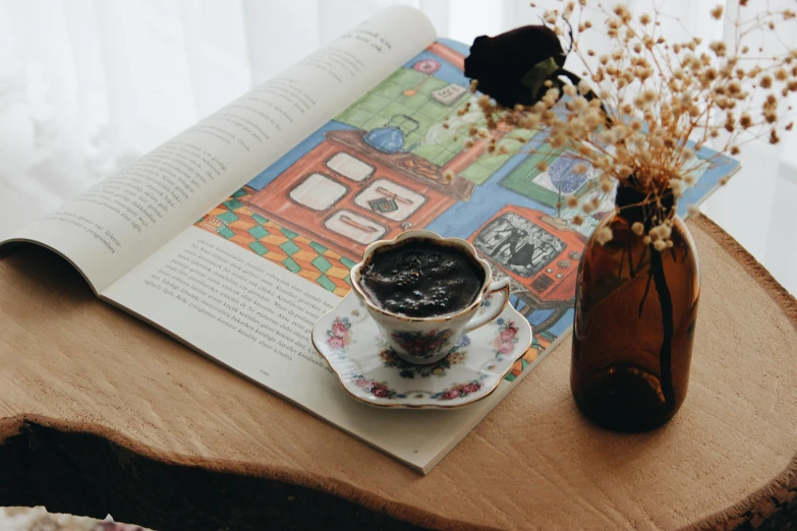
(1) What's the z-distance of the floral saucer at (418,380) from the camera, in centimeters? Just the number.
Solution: 69.7
